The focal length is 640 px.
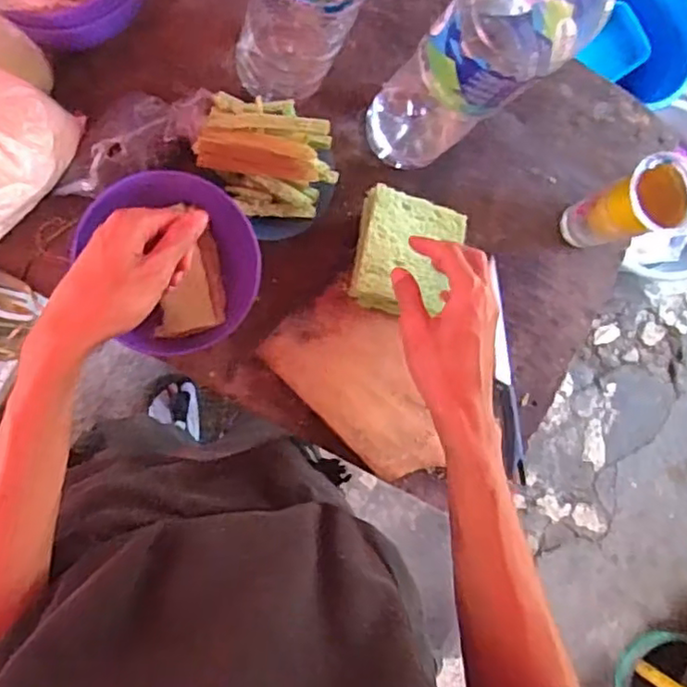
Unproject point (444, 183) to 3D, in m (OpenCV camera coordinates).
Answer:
(0.104, -0.166, 0.676)

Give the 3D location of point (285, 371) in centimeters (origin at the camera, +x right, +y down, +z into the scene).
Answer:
(-5.6, 2.7, 61.0)

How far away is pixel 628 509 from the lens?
1.680 meters

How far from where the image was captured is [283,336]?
61.4cm

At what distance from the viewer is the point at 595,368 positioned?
170.2 cm

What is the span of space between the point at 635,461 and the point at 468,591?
55.01 inches

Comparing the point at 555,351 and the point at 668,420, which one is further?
the point at 668,420

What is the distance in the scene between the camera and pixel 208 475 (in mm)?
507

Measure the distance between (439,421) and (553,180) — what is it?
1.174ft

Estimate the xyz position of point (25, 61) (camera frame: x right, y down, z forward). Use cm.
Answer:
(-25.6, -22.7, 49.8)

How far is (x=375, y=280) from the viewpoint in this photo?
59.0 cm

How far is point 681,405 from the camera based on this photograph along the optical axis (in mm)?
1723

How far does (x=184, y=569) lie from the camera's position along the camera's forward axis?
369 millimetres

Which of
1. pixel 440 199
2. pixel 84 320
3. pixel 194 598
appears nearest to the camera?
pixel 194 598

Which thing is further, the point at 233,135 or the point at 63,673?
the point at 233,135

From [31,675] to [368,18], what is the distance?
2.120 ft

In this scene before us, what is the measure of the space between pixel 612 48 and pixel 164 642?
1.593 metres

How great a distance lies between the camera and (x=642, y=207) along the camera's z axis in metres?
0.587

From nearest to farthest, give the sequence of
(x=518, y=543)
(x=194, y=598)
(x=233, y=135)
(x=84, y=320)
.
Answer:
(x=194, y=598)
(x=84, y=320)
(x=518, y=543)
(x=233, y=135)

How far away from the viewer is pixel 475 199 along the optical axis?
0.678 meters

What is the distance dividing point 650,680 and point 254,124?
1582mm

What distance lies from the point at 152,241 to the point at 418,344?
0.695ft

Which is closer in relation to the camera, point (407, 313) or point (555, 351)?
point (407, 313)
